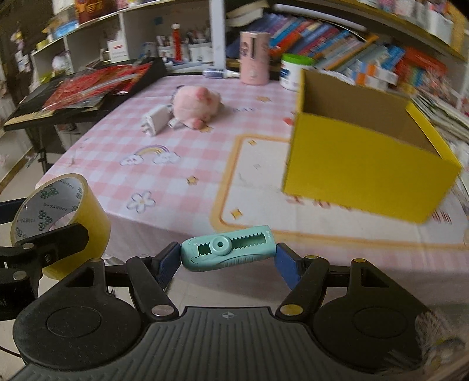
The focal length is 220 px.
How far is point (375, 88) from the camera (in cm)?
57.0
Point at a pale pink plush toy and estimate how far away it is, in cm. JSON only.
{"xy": [194, 103], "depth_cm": 38.0}
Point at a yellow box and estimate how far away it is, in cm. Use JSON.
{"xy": [363, 148], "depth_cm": 20.3}
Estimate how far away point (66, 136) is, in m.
1.156
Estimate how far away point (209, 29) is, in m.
0.737
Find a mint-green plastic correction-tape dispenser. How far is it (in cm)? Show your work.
Pixel: (214, 251)
Edges: (181, 257), (274, 240)
Apparent size = sqrt((274 - 181)^2 + (257 - 240)^2) = 95 px
Actual size ≈ 5.9 cm
Distance from the camera = focal length * actual size / apparent size = 220 * 5.9 / 95 = 13.7 cm
